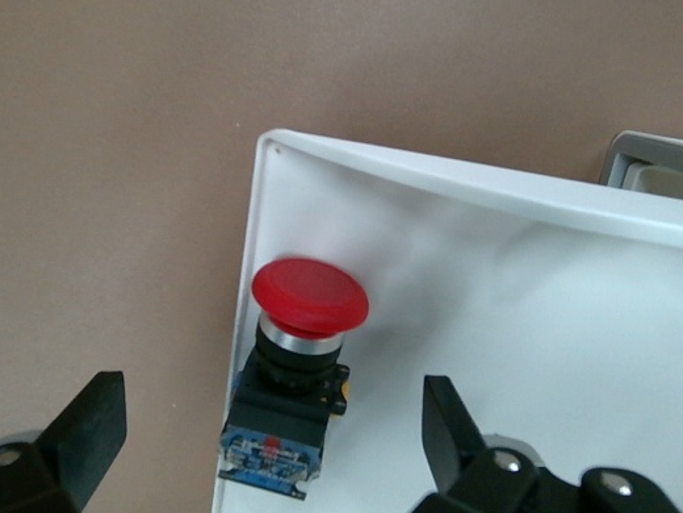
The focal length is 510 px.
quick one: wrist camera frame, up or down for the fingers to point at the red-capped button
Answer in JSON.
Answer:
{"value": "up"}
